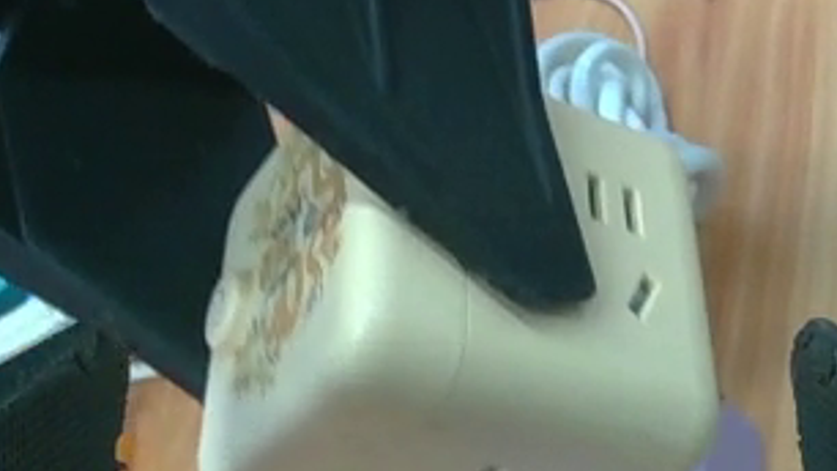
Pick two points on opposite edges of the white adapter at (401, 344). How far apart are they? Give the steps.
Physical size ≈ 7.1 cm
Edges: (211, 365), (704, 313)
Size in pixels = √((704 − 211)² + (365 − 313)²) = 496 px
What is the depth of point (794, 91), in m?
0.360
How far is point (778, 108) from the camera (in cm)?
36.0
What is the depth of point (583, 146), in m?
0.170
